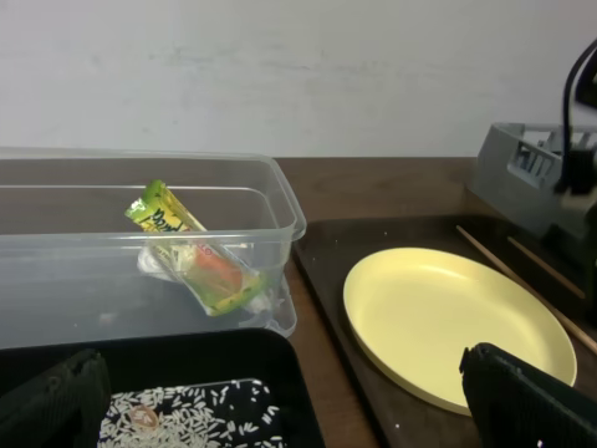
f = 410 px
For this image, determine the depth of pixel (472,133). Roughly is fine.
73 centimetres
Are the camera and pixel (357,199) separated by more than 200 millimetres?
yes
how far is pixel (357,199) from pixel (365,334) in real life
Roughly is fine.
25 centimetres
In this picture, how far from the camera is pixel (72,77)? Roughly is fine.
49 centimetres
